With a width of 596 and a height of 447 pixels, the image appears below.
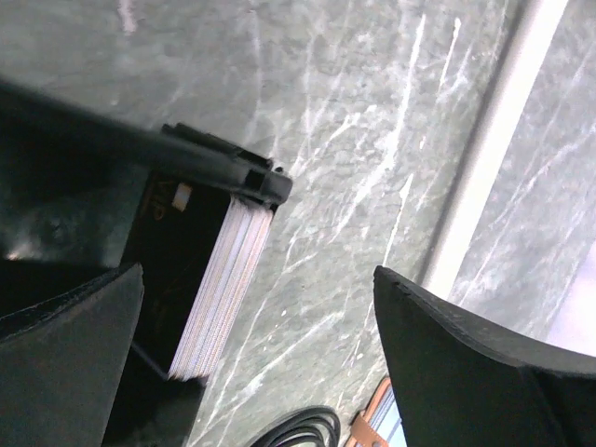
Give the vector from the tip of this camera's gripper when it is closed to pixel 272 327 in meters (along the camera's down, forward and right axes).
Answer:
(0.056, 0.139, -0.003)

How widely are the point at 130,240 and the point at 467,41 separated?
27.6 centimetres

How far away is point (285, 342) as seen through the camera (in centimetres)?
30.4

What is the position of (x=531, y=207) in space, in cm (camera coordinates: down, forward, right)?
(-2.0, 50.0, 28.1)

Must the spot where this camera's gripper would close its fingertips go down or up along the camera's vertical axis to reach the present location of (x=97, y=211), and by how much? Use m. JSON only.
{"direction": "up", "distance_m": 0.024}

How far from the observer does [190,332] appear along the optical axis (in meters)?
0.172

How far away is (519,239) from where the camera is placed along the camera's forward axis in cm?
51.5

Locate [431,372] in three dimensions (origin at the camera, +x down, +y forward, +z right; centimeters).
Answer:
(3.6, 9.7, 3.2)

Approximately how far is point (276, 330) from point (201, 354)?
0.380 ft

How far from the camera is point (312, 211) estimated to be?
0.885ft

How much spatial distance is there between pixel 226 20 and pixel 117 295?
136 mm

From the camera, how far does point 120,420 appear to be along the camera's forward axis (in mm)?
168

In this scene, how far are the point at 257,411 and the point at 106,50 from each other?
27.4 centimetres

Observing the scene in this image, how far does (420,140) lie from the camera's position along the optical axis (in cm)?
31.3

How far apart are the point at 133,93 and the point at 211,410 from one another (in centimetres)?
22.0

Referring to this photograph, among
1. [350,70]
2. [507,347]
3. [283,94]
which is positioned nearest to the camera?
[507,347]

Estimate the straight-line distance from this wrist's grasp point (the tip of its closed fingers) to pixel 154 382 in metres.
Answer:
0.077

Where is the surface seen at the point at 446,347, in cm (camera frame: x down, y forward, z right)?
(2.7, 8.9, 3.2)

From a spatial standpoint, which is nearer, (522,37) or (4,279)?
(4,279)

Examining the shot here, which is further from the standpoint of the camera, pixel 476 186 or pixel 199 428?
pixel 476 186

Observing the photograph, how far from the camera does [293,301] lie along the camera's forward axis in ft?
0.958

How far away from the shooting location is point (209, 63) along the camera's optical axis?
189 mm

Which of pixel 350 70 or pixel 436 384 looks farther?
pixel 350 70

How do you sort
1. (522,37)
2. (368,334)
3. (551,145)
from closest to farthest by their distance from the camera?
(522,37) → (368,334) → (551,145)

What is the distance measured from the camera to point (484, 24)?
31.0 centimetres

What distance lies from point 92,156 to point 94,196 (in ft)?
0.060

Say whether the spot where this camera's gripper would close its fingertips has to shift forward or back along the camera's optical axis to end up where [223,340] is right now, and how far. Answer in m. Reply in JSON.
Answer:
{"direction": "forward", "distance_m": 0.037}
